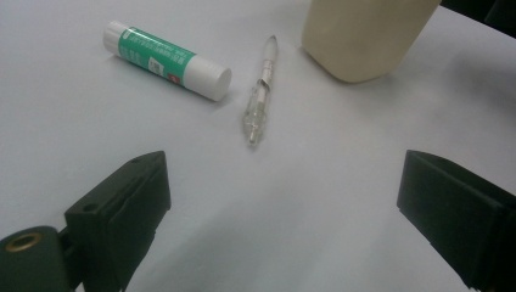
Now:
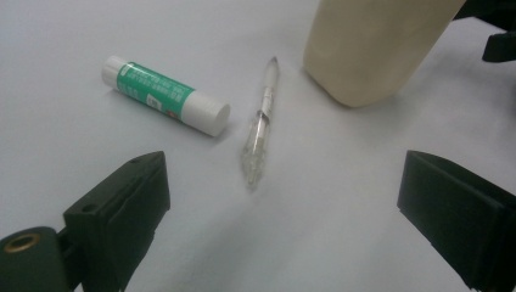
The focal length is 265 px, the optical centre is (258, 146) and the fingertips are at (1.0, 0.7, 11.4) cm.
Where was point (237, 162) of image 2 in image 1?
[239, 125]
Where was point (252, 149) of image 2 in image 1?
[253, 111]
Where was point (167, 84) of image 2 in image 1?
[169, 48]
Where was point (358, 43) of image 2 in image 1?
[356, 14]
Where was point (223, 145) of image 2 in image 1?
[224, 110]
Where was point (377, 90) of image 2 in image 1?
[374, 65]
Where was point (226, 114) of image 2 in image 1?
[228, 80]
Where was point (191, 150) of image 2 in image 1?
[193, 113]
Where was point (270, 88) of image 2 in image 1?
[270, 61]
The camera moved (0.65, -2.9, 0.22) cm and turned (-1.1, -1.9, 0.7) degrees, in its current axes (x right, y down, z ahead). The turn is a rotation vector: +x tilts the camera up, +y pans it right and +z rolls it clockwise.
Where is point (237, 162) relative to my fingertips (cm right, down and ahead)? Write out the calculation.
In image 1: (239, 125)
Lens distortion: small
With the camera's turn undone = (239, 125) rotated by (1.1, 1.9, -0.7) degrees = (248, 120)
Disparity in y = 120 − 162 = -42 px
Pixels from centre = 120 − 146 = -26 px
Depth = (focal length × move down − pixels from centre × move ahead) ÷ disparity = (265 × (-2.9) − (-26) × 0.22) ÷ (-42) = (-768.5 − (-5.72)) ÷ (-42) = -762.78 ÷ (-42) = 18.2 cm
Right of the camera = (x − centre x) × depth ÷ focal length = (237 − 258) × 18.2 ÷ 265 = -1.4 cm
Down from the camera = (y − centre y) × depth ÷ focal length = (162 − 146) × 18.2 ÷ 265 = 1.1 cm
From the fingertips = (right, down, depth) − fingertips = (-1.4, 1.1, 18.2) − (1.0, 0.7, 11.4) = (-2.4, 0.4, 6.8) cm
Would closing now pinch that exact spot? no
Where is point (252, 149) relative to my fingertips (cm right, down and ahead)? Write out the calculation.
In image 1: (253, 111)
Lens distortion: small
With the camera's turn undone = (253, 111) rotated by (1.1, 1.9, -0.7) degrees = (261, 106)
Disparity in y = 106 − 149 = -43 px
Pixels from centre = 106 − 146 = -40 px
Depth = (focal length × move down − pixels from centre × move ahead) ÷ disparity = (265 × (-2.9) − (-40) × 0.22) ÷ (-43) = (-768.5 − (-8.8)) ÷ (-43) = -759.7 ÷ (-43) = 17.7 cm
Right of the camera = (x − centre x) × depth ÷ focal length = (252 − 258) × 17.7 ÷ 265 = -0.4 cm
Down from the camera = (y − centre y) × depth ÷ focal length = (149 − 146) × 17.7 ÷ 265 = 0.2 cm
From the fingertips = (right, down, depth) − fingertips = (-0.4, 0.2, 17.7) − (1.0, 0.7, 11.4) = (-1.4, -0.5, 6.3) cm
Would closing now pinch that exact spot? no
